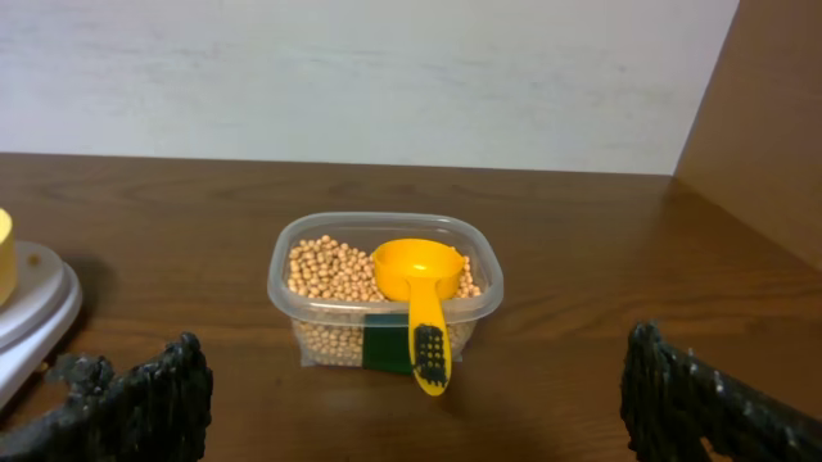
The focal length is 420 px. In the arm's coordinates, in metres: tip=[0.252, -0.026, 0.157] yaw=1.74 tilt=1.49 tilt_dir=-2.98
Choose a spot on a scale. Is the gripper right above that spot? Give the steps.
Scale: at (41, 294)
Spot straight below the gripper: below the picture
Error right in the picture: about -0.253 m
Error up in the picture: about 0.167 m
Picture right, in the arm's axes = (cos(yaw), sin(yaw)) = (cos(1.74), sin(1.74)) = (-0.168, 0.986)
Picture up, in the arm's axes = (-sin(yaw), cos(yaw)) = (-0.986, -0.168)
Move = error right * picture right + error up * picture up = -0.253 * (-0.168, 0.986) + 0.167 * (-0.986, -0.168) = (-0.122, -0.278) m
Target = tip + move = (0.252, -0.026) + (-0.122, -0.278) = (0.130, -0.304) m
Distance to move = sqrt((-0.122)^2 + (-0.278)^2) = 0.304 m
Lined up (within 0.02 m)? 0.304 >= 0.02, so no
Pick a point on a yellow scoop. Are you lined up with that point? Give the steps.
Yellow scoop: at (418, 265)
Spot straight below the gripper: below the picture
Error right in the picture: about 0.014 m
Error up in the picture: about 0.199 m
Picture right, in the arm's axes = (cos(yaw), sin(yaw)) = (cos(1.74), sin(1.74)) = (-0.168, 0.986)
Picture up, in the arm's axes = (-sin(yaw), cos(yaw)) = (-0.986, -0.168)
Move = error right * picture right + error up * picture up = 0.014 * (-0.168, 0.986) + 0.199 * (-0.986, -0.168) = (-0.199, -0.020) m
Target = tip + move = (0.252, -0.026) + (-0.199, -0.020) = (0.053, -0.046) m
Distance to move = sqrt((-0.199)^2 + (-0.020)^2) = 0.200 m
Lined up (within 0.02 m)? 0.200 >= 0.02, so no
